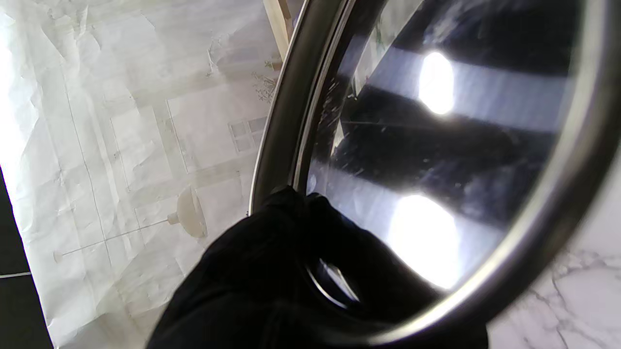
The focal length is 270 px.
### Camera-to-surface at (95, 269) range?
About 0.717 m.

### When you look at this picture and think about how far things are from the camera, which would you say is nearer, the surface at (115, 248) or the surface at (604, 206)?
The surface at (604, 206) is in front.

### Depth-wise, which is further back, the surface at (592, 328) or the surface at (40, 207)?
The surface at (40, 207) is further away.

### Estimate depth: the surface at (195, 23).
Roughly 0.781 m.

